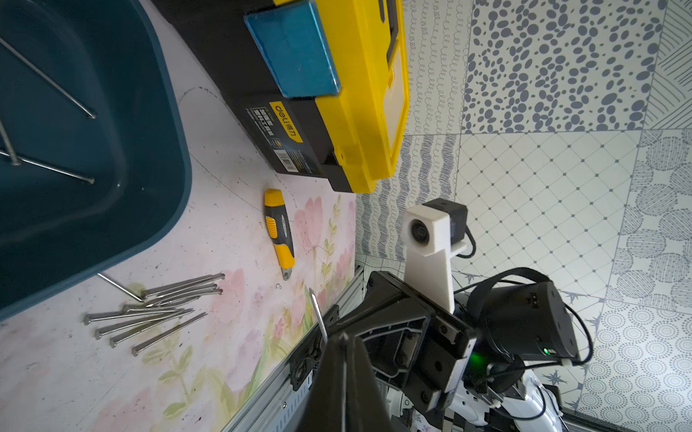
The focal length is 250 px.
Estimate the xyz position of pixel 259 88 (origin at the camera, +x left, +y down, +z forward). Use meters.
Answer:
(0.088, -0.120, 0.249)

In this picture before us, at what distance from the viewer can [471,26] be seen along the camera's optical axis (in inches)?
23.85

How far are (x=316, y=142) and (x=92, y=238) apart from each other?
0.20m

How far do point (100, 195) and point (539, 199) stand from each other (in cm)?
77.9

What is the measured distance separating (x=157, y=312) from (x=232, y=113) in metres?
0.21

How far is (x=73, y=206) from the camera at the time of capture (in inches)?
6.92

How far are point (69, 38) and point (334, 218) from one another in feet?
1.55

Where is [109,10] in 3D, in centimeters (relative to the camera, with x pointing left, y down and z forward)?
(14.5, -11.7, 14.8)

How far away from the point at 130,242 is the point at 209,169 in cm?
13.2

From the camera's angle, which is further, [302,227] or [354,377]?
[302,227]

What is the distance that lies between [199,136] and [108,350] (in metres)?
0.20

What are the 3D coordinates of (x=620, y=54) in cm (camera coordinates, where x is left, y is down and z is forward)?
(-56.1, -30.9, 51.2)

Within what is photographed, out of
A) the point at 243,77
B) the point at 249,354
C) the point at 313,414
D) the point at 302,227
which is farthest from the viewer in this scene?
the point at 302,227

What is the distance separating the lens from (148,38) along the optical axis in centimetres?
15.4

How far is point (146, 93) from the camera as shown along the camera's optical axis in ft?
0.56

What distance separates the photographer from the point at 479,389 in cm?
28.2

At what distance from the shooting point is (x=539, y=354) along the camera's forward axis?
221 millimetres

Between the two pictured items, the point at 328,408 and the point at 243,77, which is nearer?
the point at 328,408

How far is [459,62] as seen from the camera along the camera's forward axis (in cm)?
62.9

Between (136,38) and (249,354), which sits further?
(249,354)

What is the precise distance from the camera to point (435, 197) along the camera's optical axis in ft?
2.34

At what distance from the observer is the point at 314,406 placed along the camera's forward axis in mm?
66

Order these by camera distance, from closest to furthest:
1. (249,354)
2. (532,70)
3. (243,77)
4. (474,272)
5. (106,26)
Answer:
(106,26), (243,77), (249,354), (532,70), (474,272)
